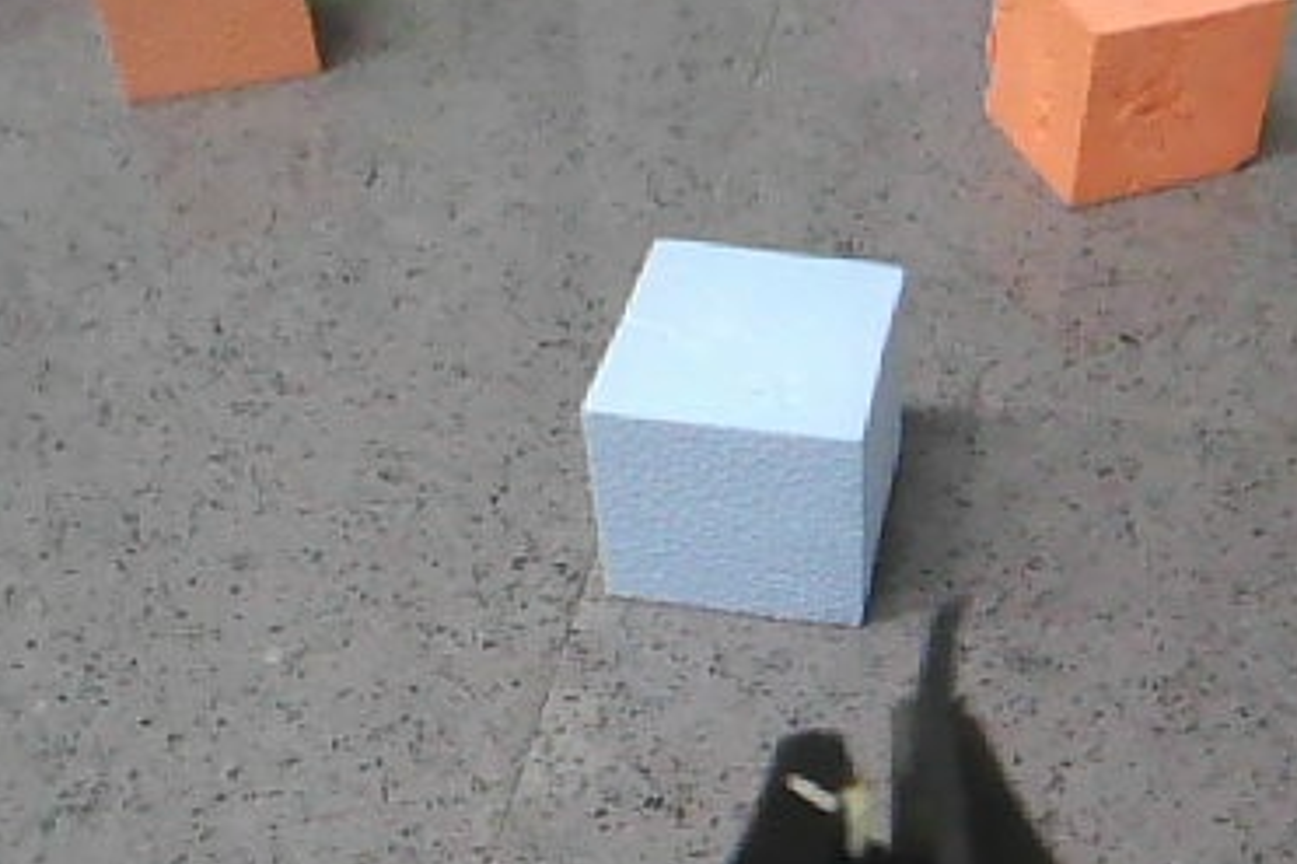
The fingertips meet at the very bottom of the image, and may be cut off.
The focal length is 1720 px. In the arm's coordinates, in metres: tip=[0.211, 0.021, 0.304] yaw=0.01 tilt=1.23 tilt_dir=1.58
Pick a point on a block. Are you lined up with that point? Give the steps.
Block: pixel (742, 407)
Spot straight below the gripper: below the picture
Error right in the picture ≈ -0.030 m
Error up in the picture ≈ 0.200 m
Picture right, in the arm's axes = (cos(yaw), sin(yaw)) = (cos(0.01), sin(0.01)) = (1.000, 0.010)
Picture up, in the arm's axes = (-sin(yaw), cos(yaw)) = (-0.010, 1.000)
Move = error right * picture right + error up * picture up = -0.030 * (1.000, 0.010) + 0.200 * (-0.010, 1.000) = (-0.032, 0.200) m
Goal = tip + move = (0.211, 0.021) + (-0.032, 0.200) = (0.179, 0.221) m
Distance to move = sqrt((-0.032)^2 + 0.200^2) = 0.203 m
Lined up (within 0.02 m)? 0.203 >= 0.02, so no
